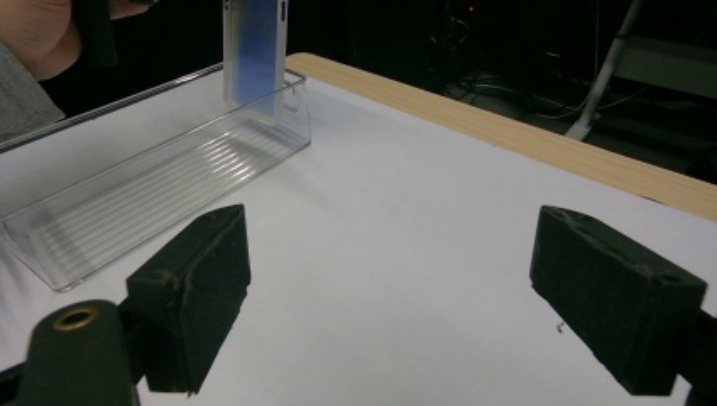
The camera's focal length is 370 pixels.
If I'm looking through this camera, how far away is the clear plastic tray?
About 29.8 cm.

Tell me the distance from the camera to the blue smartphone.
About 34.2 cm.

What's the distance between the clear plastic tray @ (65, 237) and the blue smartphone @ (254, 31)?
About 24.1 cm.

